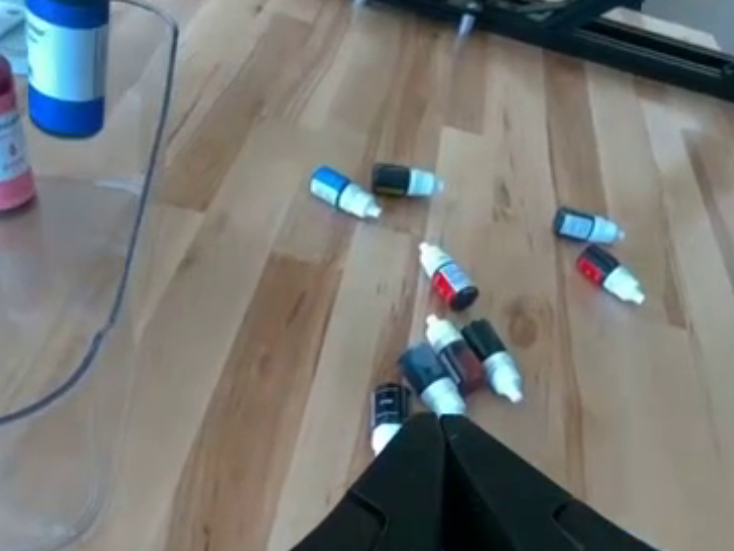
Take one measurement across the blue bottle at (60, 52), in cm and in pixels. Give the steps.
True size ~ 3.2 cm
Endpoints: (29, 52), (105, 52)
Size in pixels = 105 - 29 = 76 px
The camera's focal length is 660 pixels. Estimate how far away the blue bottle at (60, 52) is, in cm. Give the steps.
Distance = focal length * true size / size in pixels = 660 * 3.2 / 76 = 27.8 cm
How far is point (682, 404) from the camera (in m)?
0.38
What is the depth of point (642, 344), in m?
0.40
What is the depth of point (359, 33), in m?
0.60
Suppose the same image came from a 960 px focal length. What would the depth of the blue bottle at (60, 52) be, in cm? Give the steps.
Distance = focal length * true size / size in pixels = 960 * 3.2 / 76 = 40.4 cm
